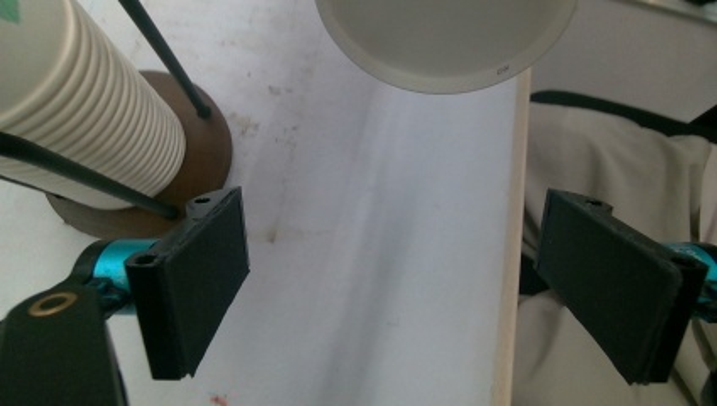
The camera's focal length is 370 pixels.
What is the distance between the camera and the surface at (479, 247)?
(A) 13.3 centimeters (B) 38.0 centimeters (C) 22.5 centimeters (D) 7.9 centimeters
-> C
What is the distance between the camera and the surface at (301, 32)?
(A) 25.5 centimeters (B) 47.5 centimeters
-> A
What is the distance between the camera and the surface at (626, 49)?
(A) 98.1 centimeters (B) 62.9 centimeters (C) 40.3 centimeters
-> A
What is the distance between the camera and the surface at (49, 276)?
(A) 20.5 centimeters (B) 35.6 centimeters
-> A
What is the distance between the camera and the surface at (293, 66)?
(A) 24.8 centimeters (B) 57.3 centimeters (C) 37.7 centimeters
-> A
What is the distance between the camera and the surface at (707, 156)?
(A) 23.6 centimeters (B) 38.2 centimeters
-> B
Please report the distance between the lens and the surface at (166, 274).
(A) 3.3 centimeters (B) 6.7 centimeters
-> B
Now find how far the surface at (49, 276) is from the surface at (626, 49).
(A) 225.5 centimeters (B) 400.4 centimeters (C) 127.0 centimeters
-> C
